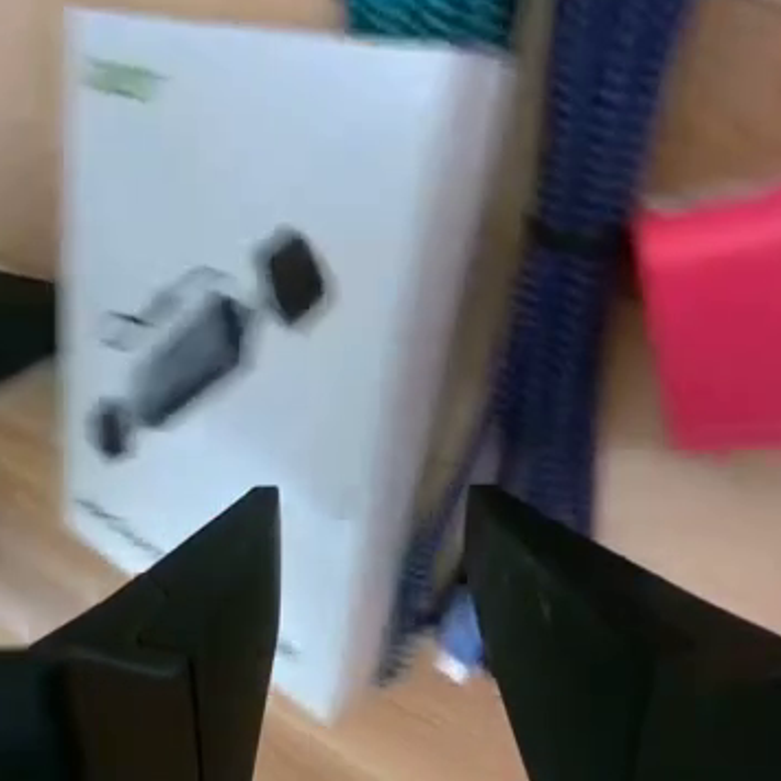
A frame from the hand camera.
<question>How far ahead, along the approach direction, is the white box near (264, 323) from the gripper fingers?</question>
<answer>About 0.7 in</answer>
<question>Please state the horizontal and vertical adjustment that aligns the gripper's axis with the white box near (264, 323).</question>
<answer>Left by 0.7 in, up by 1.0 in</answer>
